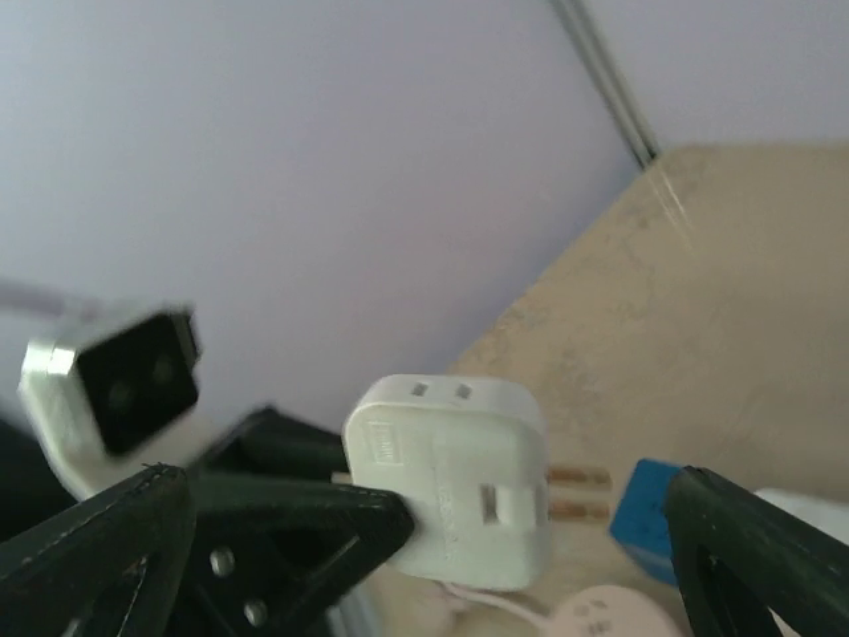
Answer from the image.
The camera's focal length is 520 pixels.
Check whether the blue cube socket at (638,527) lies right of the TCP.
Yes
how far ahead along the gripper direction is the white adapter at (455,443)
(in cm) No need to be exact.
About 4 centimetres
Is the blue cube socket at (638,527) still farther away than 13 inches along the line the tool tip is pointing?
No
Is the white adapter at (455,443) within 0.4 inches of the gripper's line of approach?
No
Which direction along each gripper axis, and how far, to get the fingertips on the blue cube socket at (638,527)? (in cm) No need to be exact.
13 centimetres right / 19 centimetres down / 16 centimetres forward
